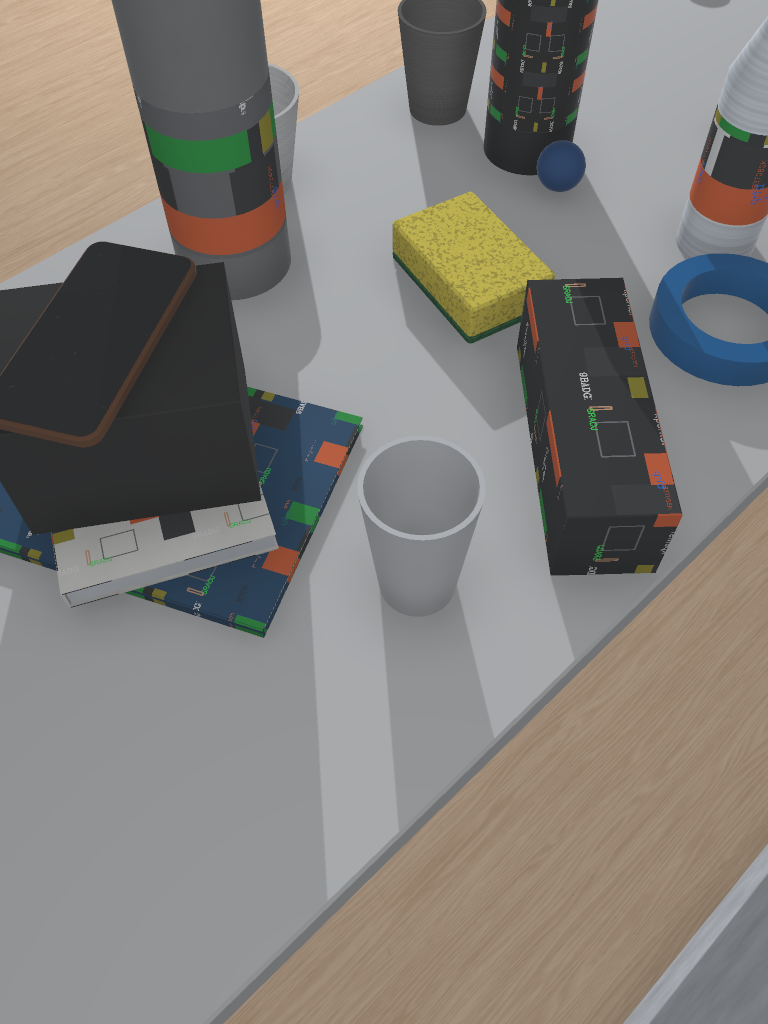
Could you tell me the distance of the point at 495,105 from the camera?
74.7 cm

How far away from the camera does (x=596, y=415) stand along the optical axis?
0.547m

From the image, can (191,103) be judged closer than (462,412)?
Yes

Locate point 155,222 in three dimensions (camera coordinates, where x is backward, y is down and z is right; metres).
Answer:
(-0.749, -0.237, -0.187)

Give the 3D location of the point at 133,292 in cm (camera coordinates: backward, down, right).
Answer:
(-52.0, -12.5, -14.2)

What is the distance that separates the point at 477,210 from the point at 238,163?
19.2 centimetres

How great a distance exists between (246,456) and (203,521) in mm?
57

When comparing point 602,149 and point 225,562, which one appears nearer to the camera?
point 225,562

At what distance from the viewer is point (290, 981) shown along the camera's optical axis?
1.032 meters

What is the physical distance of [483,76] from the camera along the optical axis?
862 mm

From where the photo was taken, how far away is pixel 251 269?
67.8cm

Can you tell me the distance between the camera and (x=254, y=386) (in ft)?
2.128

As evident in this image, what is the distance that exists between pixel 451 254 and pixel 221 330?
22.9cm

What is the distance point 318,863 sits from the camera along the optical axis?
0.468 meters

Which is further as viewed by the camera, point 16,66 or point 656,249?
point 16,66

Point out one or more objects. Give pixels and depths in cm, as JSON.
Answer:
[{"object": "sponge", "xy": [467, 264], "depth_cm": 66.6}, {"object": "ball", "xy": [561, 166], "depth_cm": 73.5}]

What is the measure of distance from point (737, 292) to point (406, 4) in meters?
0.370

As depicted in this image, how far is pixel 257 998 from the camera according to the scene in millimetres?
1023
